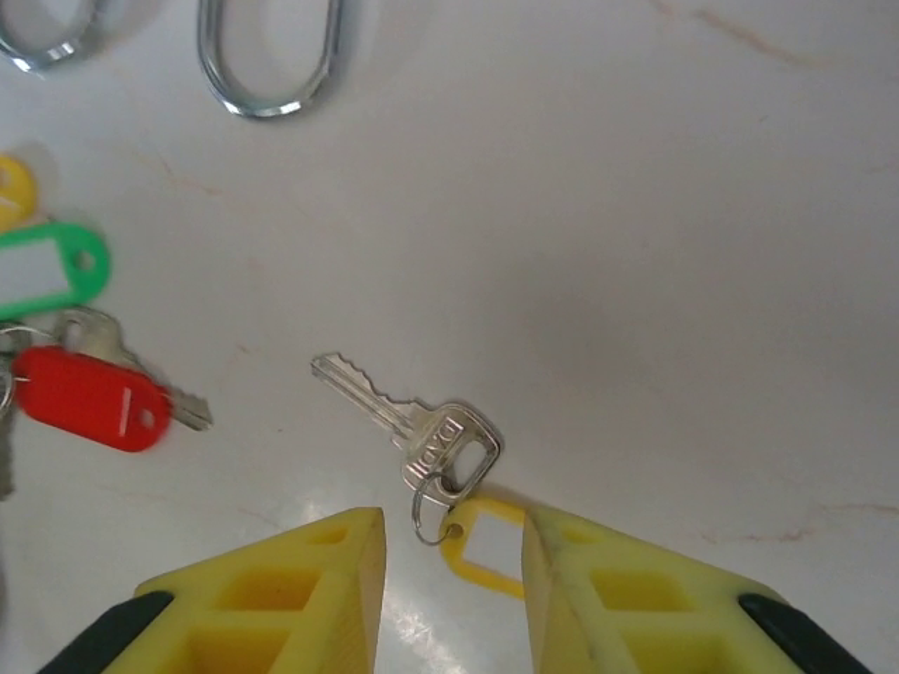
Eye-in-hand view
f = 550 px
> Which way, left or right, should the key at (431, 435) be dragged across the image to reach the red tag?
left
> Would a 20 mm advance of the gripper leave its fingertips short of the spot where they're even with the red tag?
Yes
